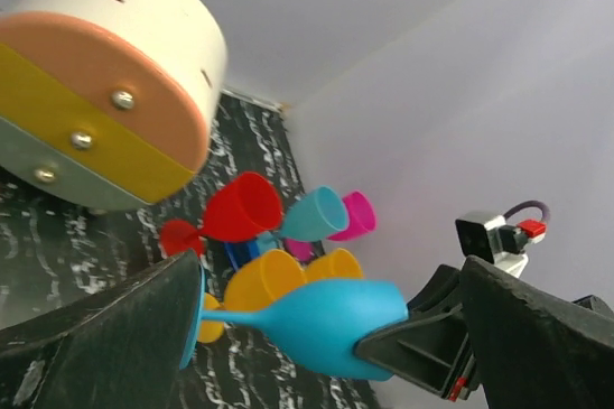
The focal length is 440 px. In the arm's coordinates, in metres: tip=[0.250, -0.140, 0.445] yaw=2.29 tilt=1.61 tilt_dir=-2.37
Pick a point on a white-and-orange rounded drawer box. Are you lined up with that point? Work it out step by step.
White-and-orange rounded drawer box: pixel (105, 63)
Spot straight below the gripper: left of the picture
Gap right in the picture ≈ -0.067 m (as if seen from straight overhead; perspective puts the point's pixel right of the landing spot)
Gap up in the picture ≈ 0.267 m
Picture right, in the arm's axes = (cos(yaw), sin(yaw)) = (cos(2.29), sin(2.29)) = (-0.659, 0.752)
Picture up, in the arm's axes = (-sin(yaw), cos(yaw)) = (-0.752, -0.659)
Move = gap right × picture right + gap up × picture up = -0.067 × (-0.659, 0.752) + 0.267 × (-0.752, -0.659) = (-0.157, -0.226) m
Target = tip + move = (0.250, -0.140) + (-0.157, -0.226) = (0.093, -0.366) m
Distance to move = √((-0.157)² + (-0.226)²) = 0.275 m
Lined up (within 0.02 m)? 0.275 ≥ 0.02, so no
